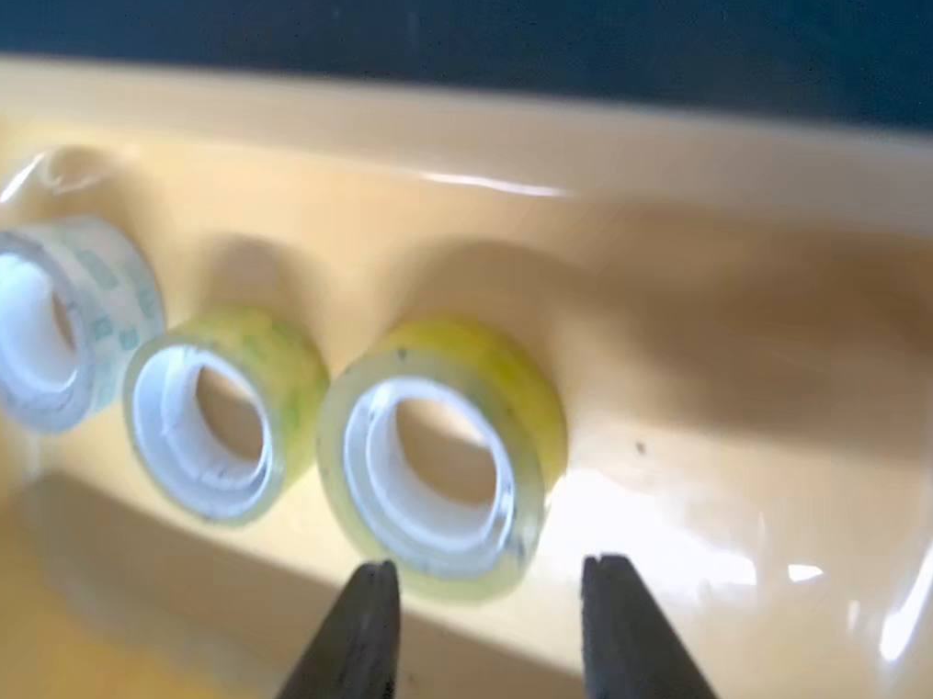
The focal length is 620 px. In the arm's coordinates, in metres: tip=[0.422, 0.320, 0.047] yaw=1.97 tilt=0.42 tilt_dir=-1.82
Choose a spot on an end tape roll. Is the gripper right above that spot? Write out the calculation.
End tape roll: pixel (462, 549)
Where the gripper would land: (502, 566)
Error right in the image ≈ -0.009 m
Error up in the image ≈ -0.001 m
Image right, in the arm's axes = (cos(yaw), sin(yaw)) = (cos(1.97), sin(1.97)) = (-0.389, 0.921)
Image up, in the arm's axes = (-sin(yaw), cos(yaw)) = (-0.921, -0.389)
Move = error right × image right + error up × image up = -0.009 × (-0.389, 0.921) + (-0.001) × (-0.921, -0.389) = (0.004, -0.008) m
Target = tip + move = (0.422, 0.320) + (0.004, -0.008) = (0.426, 0.312) m
Length of the move = √(0.004² + (-0.008)²) = 0.009 m
Lined up (within 0.02 m)? 0.009 < 0.02, so yes
